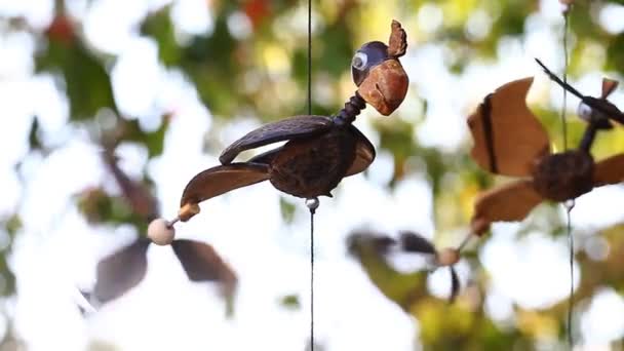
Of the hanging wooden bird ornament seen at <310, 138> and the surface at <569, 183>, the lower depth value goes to the hanging wooden bird ornament seen at <310, 138>.
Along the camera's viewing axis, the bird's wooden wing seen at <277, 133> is 91 centimetres out.
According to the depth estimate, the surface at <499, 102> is 112 centimetres from the camera.
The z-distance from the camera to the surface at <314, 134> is 93 centimetres.
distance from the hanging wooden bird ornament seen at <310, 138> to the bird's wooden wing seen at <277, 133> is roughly 4 centimetres
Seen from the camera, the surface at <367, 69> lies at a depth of 93 centimetres.
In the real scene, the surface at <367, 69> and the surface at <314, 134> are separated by 5 centimetres, point to point.
